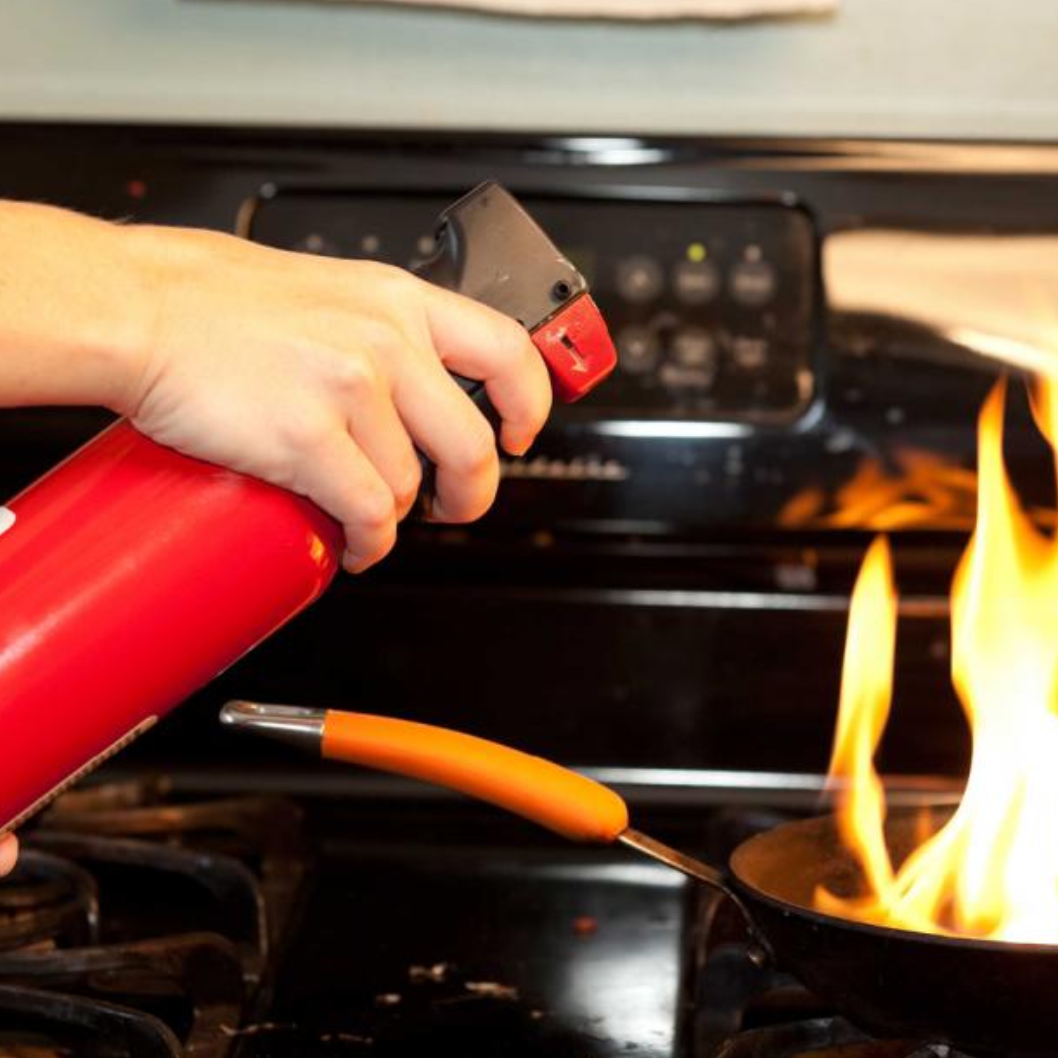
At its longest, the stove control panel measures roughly 0.25 m.
